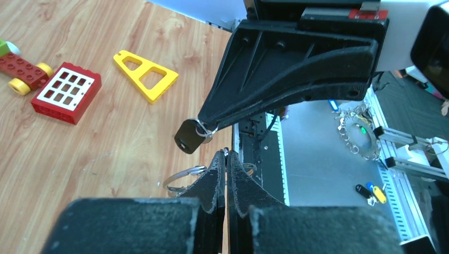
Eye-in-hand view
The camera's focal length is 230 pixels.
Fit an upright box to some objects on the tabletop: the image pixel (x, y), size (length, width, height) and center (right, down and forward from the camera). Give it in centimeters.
1. red toy window block: [65, 97]; [9.7, 6.9, 3.4]; [-26.8, -5.5, 40.2] cm

